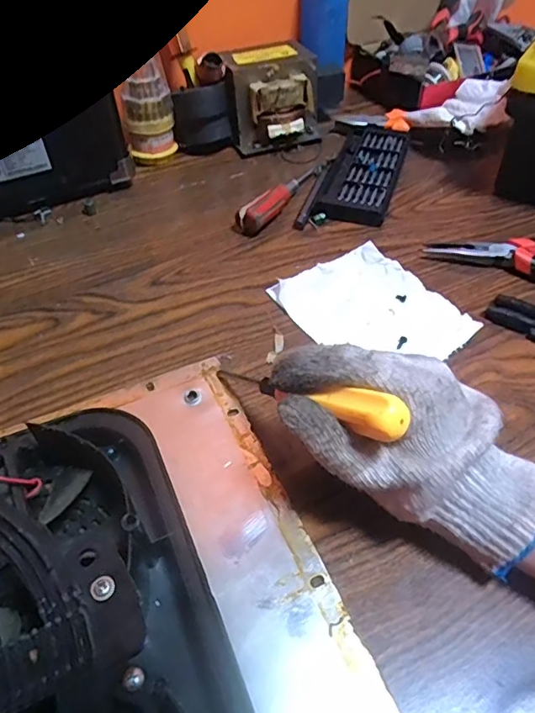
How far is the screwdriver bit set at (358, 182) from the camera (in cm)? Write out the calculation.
Edge pixels: (375, 126), (343, 221)
Actual size parallel to the image plane: about 9.9 cm
Size in the image = sqrt((375 - 343)^2 + (221 - 126)^2) = 100 px
Focal length: about 530 px
Depth = focal length * actual size / size in the image = 530 * 9.9 / 100 = 52.5 cm
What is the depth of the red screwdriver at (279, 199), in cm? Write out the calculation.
Edge pixels: (244, 235), (327, 161)
Actual size parallel to the image plane: about 10.5 cm
Size in the image = sqrt((327 - 244)^2 + (235 - 161)^2) = 111 px
Depth = focal length * actual size / size in the image = 530 * 10.5 / 111 = 50.1 cm
